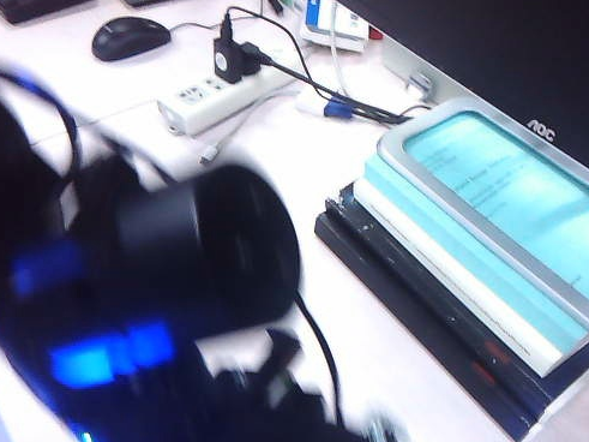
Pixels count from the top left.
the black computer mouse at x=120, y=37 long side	10.3cm
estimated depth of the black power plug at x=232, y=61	66.9cm
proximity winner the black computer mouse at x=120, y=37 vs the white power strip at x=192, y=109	the white power strip
